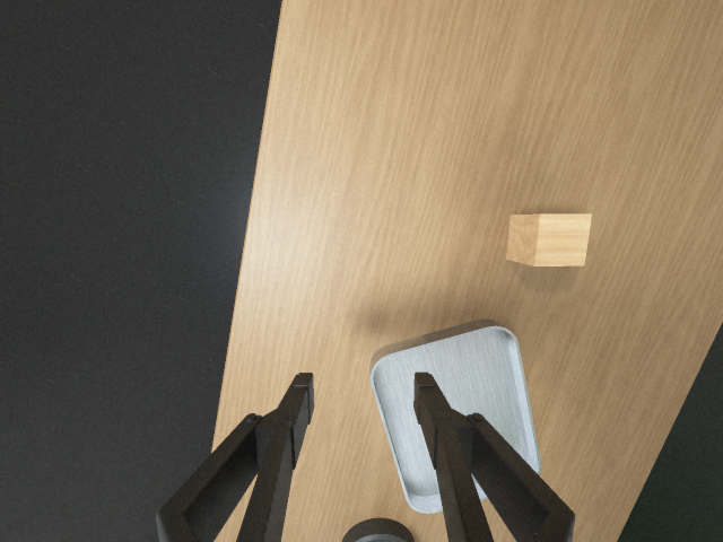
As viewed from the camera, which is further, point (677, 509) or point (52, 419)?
point (677, 509)

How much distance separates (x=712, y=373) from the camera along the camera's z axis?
1079mm

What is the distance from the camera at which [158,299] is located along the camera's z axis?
95.5cm

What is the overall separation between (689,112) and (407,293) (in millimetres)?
305

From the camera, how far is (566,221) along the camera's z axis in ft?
0.740

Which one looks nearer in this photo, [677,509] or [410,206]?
[410,206]

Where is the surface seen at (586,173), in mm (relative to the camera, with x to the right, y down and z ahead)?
(212, -92, 261)

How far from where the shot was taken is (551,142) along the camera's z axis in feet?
0.837

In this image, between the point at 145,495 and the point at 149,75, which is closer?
the point at 149,75

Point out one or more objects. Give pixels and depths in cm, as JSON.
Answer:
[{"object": "cube", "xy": [549, 239], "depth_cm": 22.8}, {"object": "tray", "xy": [467, 385], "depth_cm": 29.4}]

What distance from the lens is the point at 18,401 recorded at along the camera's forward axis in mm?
1006

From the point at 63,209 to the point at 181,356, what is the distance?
600mm

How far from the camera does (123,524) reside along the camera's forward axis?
1.117 meters

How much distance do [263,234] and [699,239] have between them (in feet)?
1.408

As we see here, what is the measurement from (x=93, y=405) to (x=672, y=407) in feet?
5.077

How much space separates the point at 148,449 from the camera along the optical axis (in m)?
1.059

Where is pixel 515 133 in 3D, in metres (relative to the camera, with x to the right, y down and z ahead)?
(0.140, -0.125, 0.253)

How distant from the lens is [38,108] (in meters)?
0.837
